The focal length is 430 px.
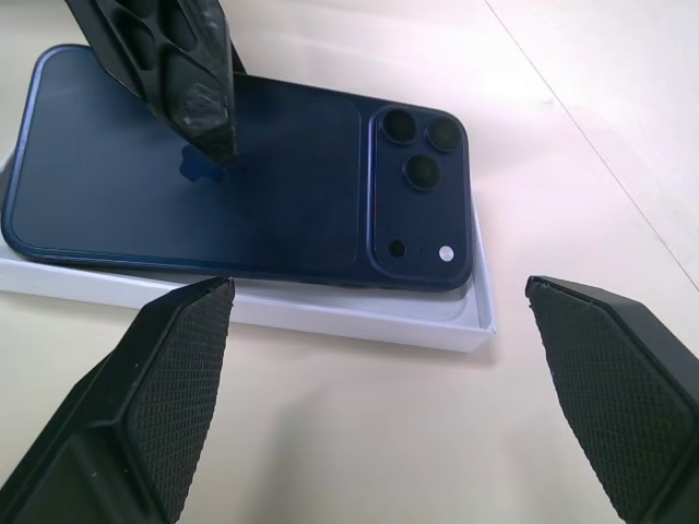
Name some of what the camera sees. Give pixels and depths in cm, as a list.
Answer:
- shallow white box [328,312]: 13.7 cm

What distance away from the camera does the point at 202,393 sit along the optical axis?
0.077 meters

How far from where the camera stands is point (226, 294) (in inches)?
3.67

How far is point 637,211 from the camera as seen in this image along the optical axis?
0.727 ft

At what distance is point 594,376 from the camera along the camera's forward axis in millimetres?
74

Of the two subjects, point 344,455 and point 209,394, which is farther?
point 344,455

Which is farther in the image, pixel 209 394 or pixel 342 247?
pixel 342 247

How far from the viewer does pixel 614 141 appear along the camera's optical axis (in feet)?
0.823

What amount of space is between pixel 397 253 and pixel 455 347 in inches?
1.53

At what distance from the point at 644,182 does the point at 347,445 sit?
0.220 meters

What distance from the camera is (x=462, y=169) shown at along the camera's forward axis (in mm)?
175

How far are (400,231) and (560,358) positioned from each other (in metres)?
0.083

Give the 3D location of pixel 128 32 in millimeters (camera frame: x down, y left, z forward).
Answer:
(-54, 51, 100)

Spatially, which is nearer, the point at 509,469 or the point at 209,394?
the point at 209,394

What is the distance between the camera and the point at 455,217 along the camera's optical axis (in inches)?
6.59

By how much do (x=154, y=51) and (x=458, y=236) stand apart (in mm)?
117

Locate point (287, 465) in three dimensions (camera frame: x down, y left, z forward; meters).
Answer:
(0.058, 0.016, 0.121)

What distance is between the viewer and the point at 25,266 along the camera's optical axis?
0.401ft
